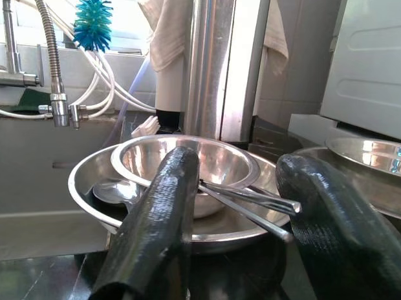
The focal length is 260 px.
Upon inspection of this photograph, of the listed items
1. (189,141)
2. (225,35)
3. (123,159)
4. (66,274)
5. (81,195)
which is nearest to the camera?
(66,274)

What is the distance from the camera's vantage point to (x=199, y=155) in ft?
0.890

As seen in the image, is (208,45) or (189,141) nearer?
(189,141)

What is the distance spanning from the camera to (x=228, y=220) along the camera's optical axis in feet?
0.692

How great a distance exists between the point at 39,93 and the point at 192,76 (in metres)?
0.350

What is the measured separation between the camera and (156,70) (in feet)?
1.510

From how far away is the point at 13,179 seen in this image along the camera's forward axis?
535 mm

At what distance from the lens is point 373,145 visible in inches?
12.44

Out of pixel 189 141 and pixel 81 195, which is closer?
pixel 81 195

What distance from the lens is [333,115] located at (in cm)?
52.8

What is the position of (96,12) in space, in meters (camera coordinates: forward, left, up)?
(0.403, 0.164, 0.218)

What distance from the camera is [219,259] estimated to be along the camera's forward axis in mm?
170

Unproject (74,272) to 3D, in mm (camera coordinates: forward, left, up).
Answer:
(148, 73, -71)

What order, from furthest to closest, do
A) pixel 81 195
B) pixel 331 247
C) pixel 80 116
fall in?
pixel 80 116 → pixel 81 195 → pixel 331 247

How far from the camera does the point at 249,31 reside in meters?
0.364

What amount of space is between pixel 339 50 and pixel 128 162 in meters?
0.493

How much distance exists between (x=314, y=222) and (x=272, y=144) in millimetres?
402

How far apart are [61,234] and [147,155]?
396 mm

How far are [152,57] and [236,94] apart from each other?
0.170 meters

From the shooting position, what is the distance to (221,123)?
400 millimetres

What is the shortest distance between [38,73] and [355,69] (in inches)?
24.15

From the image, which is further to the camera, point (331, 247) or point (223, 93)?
point (223, 93)

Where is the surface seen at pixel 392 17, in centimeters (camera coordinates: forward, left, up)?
(41.6, -31.3, 21.6)
